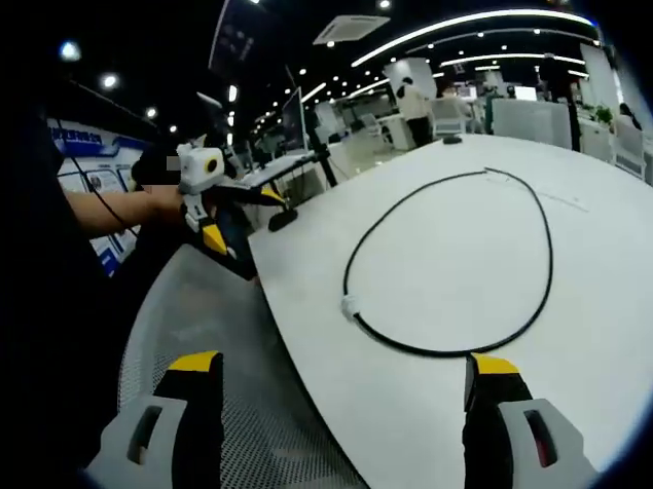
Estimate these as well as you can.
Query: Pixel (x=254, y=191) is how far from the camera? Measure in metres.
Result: 0.344 m.
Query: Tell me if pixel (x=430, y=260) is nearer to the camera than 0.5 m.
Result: Yes.
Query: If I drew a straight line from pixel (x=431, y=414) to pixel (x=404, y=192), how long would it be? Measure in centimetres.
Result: 45.6 cm.
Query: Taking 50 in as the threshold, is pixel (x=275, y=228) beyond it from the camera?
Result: No.
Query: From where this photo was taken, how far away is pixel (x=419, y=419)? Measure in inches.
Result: 5.2 in.
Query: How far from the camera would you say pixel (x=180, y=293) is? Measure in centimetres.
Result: 26.7 cm.
